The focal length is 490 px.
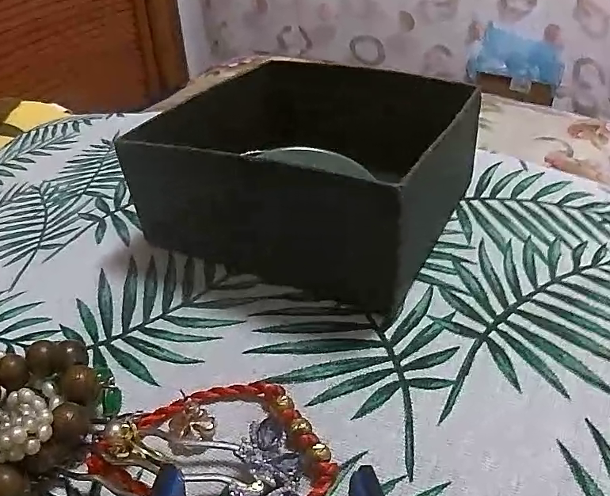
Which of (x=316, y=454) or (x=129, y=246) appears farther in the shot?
(x=129, y=246)

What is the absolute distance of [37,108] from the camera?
2.239 feet

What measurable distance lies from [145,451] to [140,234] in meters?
0.13

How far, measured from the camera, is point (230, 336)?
178 millimetres

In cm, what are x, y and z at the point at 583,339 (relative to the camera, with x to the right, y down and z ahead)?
(11.0, 3.0, 16.8)

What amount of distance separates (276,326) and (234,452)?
56mm

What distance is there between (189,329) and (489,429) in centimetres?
11.5

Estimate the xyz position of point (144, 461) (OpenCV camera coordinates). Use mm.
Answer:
(-49, 64, 132)

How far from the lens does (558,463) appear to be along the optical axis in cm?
12.7

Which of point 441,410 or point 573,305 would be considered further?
point 573,305

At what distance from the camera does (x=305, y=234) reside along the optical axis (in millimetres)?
175

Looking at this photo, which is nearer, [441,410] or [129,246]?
[441,410]

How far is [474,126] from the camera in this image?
0.23 m

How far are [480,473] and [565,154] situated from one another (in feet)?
3.49

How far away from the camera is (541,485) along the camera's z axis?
0.12 meters

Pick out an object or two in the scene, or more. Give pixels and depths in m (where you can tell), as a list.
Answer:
- open black box (270, 214): 0.178 m
- pale bangle (310, 158)
- red cord bracelet (238, 396)

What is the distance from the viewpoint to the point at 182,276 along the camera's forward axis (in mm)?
209

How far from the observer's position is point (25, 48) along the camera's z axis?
2.934 ft
